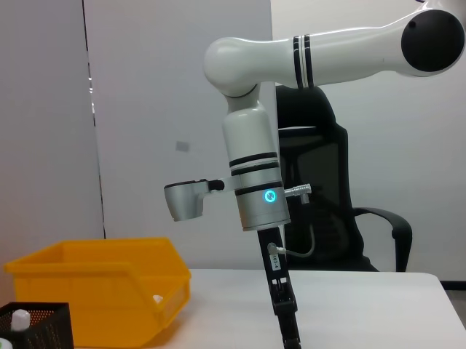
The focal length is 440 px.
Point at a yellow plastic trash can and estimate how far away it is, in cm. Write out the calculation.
Position in the image: (111, 280)
Edge pixels: (16, 296), (188, 291)
Apparent size = sqrt((188 - 16)^2 + (296 - 291)^2) = 172 px
Physical size: about 23.5 cm
Distance from the camera = focal length * physical size / apparent size = 440 * 23.5 / 172 = 60.1 cm
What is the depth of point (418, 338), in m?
0.56
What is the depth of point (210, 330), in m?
0.63
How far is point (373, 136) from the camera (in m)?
2.57
